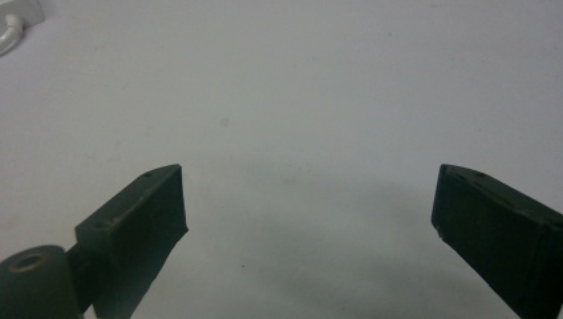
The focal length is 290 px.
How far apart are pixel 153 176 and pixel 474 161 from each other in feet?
0.463

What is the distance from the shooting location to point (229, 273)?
0.119m

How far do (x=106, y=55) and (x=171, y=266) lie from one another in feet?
0.647

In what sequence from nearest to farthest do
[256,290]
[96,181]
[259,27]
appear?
[256,290] → [96,181] → [259,27]

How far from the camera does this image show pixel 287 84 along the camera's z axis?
187 mm

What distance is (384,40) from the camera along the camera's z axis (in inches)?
8.01

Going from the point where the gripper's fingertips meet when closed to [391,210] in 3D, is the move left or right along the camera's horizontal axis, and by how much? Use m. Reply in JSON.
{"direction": "right", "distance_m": 0.040}

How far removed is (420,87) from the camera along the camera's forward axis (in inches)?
6.77

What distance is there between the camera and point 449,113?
0.157 metres

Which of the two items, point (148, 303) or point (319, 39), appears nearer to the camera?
point (148, 303)

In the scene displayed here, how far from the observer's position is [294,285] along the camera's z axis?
11.4 cm

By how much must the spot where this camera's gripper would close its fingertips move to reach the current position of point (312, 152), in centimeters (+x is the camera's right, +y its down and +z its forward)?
(0.8, -1.0, 3.9)

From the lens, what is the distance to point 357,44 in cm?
20.4

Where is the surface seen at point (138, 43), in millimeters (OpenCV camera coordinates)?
(-119, -97, 241)

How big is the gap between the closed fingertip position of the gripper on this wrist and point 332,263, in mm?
38

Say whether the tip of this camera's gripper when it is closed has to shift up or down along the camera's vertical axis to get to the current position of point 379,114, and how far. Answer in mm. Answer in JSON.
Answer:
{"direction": "up", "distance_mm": 31}

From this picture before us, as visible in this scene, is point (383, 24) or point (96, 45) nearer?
point (383, 24)

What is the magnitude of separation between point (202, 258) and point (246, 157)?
0.055m

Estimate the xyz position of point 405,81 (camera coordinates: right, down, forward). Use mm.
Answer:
(76, -47, 176)

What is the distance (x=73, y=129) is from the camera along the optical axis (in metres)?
0.184

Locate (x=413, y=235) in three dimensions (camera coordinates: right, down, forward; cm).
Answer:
(5.5, 3.2, 12.0)

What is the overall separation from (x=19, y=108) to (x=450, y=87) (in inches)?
11.37

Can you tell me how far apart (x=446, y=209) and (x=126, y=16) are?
31.3 centimetres

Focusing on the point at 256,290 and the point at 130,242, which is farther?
the point at 256,290

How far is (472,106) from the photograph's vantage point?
0.519ft

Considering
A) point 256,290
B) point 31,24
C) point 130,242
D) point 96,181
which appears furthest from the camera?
point 31,24

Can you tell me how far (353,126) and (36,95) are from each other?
229mm
